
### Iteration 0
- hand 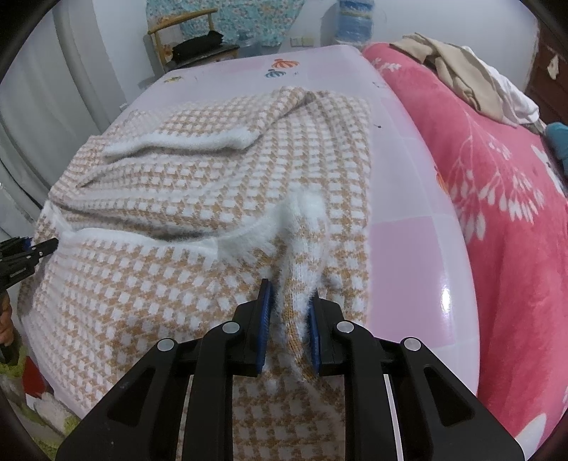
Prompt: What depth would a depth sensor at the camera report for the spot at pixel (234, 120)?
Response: 18.1 cm

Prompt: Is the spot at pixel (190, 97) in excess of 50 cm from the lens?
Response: nope

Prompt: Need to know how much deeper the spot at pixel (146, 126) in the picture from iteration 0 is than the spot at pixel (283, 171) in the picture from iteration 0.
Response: 4.2 cm


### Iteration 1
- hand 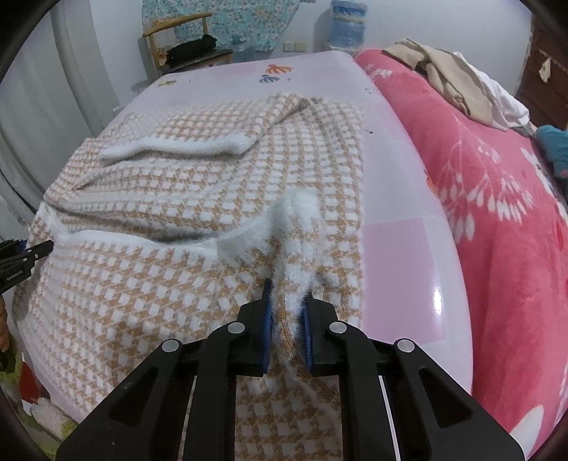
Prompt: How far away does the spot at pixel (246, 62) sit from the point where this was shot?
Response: 44.1 cm

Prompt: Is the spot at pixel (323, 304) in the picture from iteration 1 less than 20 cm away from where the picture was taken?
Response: yep

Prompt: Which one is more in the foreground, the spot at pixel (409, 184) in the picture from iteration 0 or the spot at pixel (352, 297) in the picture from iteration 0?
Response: the spot at pixel (352, 297) in the picture from iteration 0

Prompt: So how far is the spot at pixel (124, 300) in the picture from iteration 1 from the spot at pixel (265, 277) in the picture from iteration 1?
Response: 9.7 cm

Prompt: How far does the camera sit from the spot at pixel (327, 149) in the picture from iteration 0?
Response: 16.3 cm

